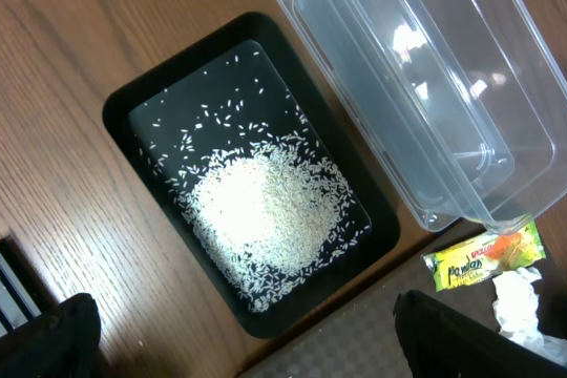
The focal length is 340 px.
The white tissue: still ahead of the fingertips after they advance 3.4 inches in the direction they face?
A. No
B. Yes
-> B. Yes
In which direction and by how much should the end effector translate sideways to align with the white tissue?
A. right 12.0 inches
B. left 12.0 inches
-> A. right 12.0 inches
